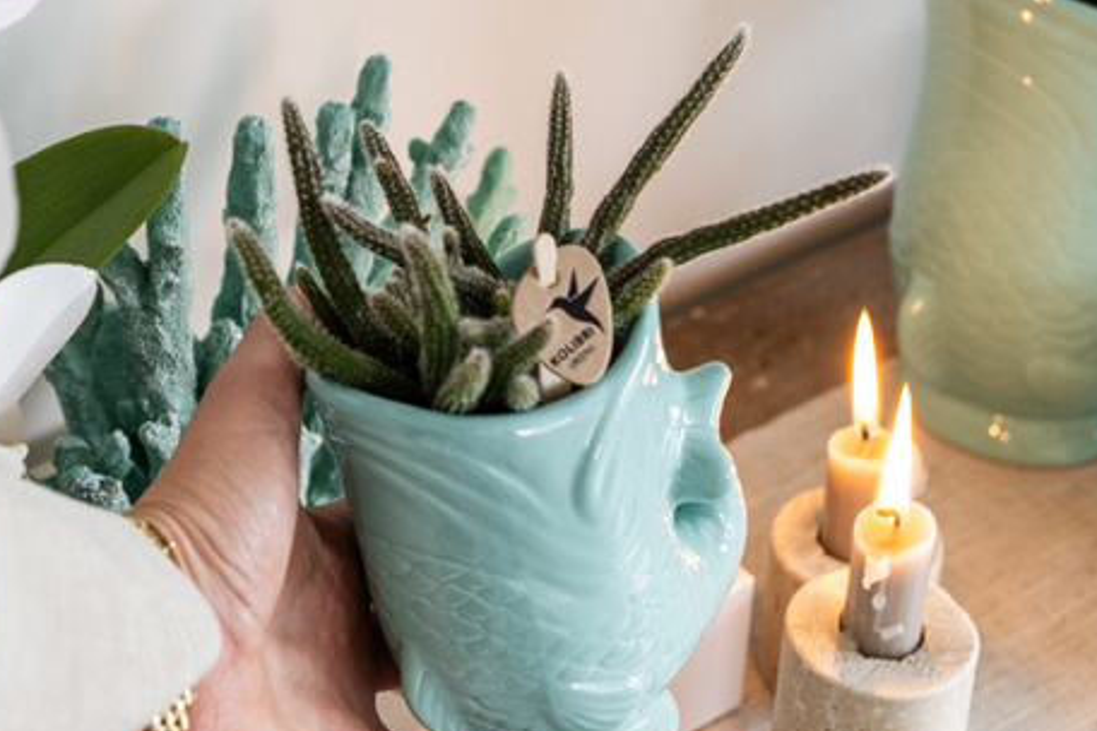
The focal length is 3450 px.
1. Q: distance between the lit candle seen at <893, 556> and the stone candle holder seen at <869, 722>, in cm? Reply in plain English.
Measured point to point, the lit candle seen at <893, 556> and the stone candle holder seen at <869, 722> are 4.7 cm apart.
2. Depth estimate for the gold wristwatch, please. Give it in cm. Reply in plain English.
From the viewpoint of this photo, the gold wristwatch is 79.6 cm away.
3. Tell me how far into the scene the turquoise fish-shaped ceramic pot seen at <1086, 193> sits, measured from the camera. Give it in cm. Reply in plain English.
From the viewpoint of this photo, the turquoise fish-shaped ceramic pot seen at <1086, 193> is 105.5 cm away.
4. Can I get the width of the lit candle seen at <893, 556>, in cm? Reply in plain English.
The lit candle seen at <893, 556> is approximately 2.3 cm in width.
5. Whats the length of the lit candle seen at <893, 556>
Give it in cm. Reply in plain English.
The true length of the lit candle seen at <893, 556>, not its pixel size, is 7.4 cm.
